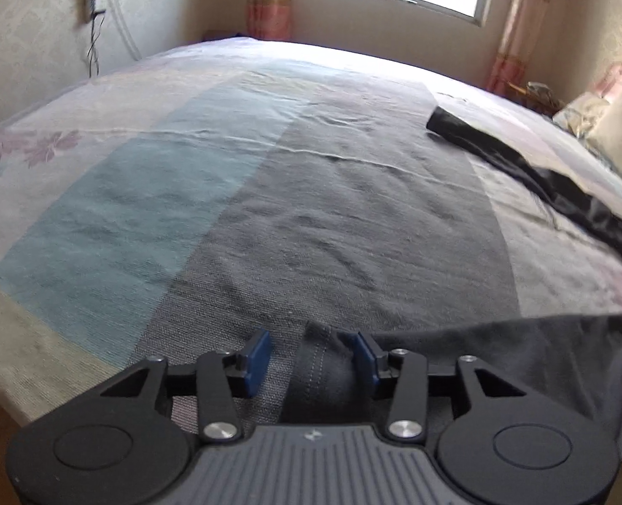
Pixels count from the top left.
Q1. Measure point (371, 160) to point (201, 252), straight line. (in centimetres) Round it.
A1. ~20 cm

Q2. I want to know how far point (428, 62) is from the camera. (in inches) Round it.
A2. ~77 in

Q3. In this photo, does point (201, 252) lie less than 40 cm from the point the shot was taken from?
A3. Yes

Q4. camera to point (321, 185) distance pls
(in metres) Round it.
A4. ~0.27 m

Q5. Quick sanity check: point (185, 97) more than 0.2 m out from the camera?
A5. Yes

